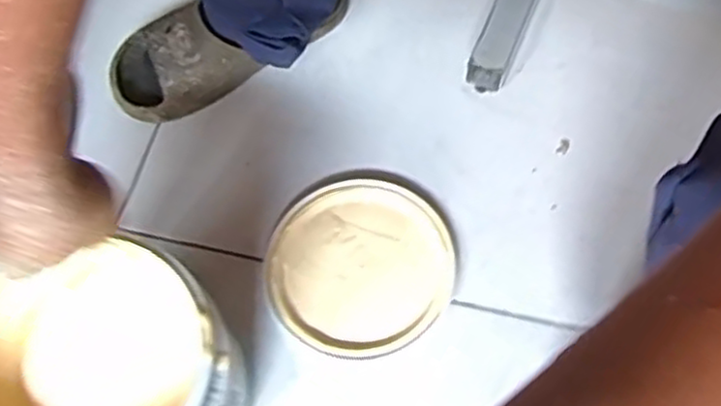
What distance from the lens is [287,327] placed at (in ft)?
2.219

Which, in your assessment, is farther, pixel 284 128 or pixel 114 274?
pixel 284 128

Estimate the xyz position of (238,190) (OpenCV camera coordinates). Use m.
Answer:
(-0.121, -0.013, 0.751)

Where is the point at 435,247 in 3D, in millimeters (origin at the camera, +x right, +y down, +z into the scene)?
(71, 42, 702)

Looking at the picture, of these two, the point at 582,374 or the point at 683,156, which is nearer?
the point at 582,374

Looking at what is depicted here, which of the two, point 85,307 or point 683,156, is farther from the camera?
point 683,156

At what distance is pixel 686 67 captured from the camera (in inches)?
30.41

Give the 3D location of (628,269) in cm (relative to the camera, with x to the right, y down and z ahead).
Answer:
(25.2, 6.3, 67.9)

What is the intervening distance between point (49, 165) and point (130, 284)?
0.235 meters

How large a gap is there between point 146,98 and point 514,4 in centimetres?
39.2

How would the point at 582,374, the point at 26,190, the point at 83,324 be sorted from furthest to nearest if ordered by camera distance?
the point at 83,324 → the point at 26,190 → the point at 582,374

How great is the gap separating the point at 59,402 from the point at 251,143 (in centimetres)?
31.5

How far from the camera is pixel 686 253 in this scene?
0.517 ft

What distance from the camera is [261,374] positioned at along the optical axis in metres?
0.669

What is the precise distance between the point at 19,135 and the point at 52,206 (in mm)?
44

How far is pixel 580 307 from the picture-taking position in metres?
0.668

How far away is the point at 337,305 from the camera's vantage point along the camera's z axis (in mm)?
681

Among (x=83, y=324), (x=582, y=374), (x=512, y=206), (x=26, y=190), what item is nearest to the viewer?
(x=582, y=374)

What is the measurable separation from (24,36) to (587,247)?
1.735 ft

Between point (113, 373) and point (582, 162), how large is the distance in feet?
1.540

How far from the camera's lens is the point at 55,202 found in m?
0.375

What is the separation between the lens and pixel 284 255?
703 millimetres

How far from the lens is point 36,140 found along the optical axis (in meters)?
0.352
